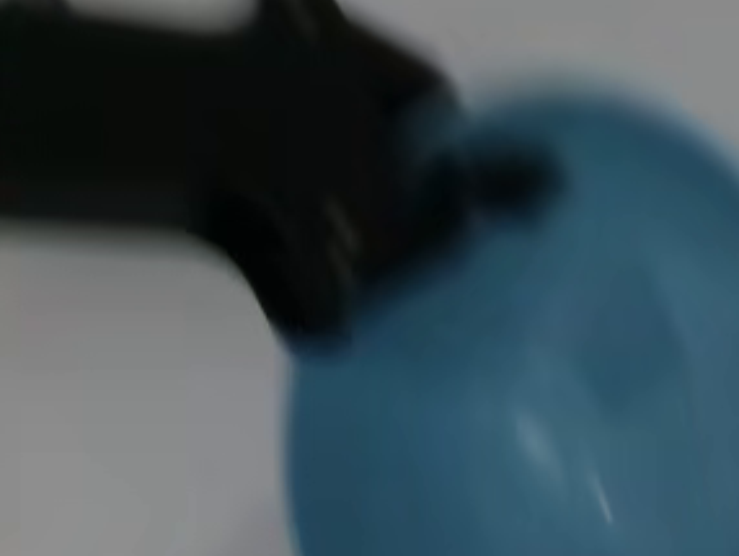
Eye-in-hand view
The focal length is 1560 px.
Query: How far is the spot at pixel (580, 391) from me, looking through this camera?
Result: About 40.2 centimeters from the camera.
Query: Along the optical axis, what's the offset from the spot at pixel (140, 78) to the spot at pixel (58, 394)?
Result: Looks like 27.1 centimeters.
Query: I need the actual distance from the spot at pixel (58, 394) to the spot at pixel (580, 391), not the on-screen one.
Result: It's about 24.7 centimeters.
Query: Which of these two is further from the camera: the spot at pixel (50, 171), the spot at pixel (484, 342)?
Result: Farther: the spot at pixel (484, 342)
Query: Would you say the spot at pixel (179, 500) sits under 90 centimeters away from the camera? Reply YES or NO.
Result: YES.
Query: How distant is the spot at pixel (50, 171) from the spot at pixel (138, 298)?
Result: Around 28.2 centimeters, point to point.
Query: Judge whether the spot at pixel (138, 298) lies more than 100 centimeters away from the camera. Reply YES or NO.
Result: NO.
